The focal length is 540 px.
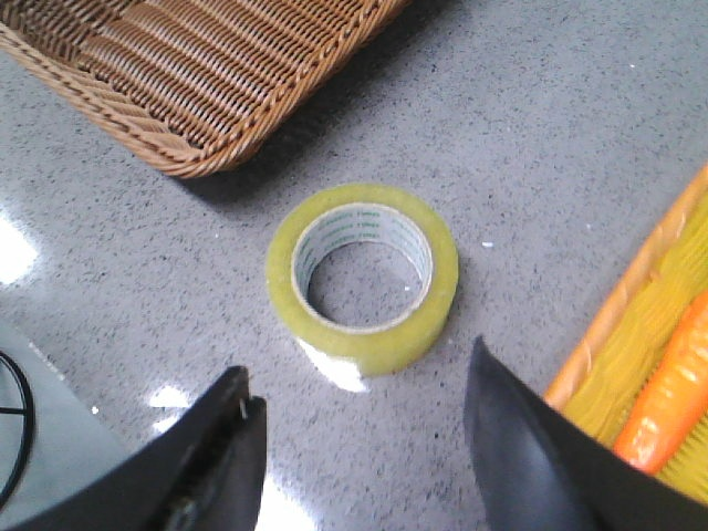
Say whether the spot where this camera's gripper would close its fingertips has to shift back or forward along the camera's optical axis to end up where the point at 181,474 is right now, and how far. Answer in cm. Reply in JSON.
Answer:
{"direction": "back", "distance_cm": 4.2}

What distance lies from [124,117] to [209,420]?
0.30 metres

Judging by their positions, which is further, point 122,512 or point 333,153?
point 333,153

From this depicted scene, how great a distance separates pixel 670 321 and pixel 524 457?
10.74 inches

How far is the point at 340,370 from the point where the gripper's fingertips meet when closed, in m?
0.21

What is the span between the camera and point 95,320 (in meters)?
0.36

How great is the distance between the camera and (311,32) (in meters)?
0.43

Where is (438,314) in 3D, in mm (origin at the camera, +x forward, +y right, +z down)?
(297, 48, 34)

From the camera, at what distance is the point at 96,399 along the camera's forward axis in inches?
13.27

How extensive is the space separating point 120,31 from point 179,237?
0.634 ft

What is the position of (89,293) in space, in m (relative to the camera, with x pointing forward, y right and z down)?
(0.367, -0.175, 0.027)

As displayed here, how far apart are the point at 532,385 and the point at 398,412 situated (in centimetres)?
8.1

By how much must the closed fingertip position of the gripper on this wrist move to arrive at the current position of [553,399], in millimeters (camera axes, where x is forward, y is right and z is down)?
(138, 91, 36)

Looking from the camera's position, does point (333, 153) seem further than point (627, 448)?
Yes

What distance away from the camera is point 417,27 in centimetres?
44.8

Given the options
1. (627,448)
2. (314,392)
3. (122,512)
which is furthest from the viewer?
(314,392)

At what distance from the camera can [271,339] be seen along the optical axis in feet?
1.14

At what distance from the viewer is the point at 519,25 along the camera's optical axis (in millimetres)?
442

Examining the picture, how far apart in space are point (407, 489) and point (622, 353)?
0.14 metres

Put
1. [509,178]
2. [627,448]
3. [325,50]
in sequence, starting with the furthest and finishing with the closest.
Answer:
[509,178] → [325,50] → [627,448]

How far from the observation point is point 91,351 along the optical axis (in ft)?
1.15

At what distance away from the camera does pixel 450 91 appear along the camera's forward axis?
420 millimetres

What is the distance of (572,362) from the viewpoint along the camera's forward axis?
0.26 meters

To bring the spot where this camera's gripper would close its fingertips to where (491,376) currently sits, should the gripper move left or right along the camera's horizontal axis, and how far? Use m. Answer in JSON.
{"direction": "right", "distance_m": 0.023}

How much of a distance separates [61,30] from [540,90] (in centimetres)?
37.4

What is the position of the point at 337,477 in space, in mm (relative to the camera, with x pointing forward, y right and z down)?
(310, -7, 127)

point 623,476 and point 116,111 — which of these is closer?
point 623,476
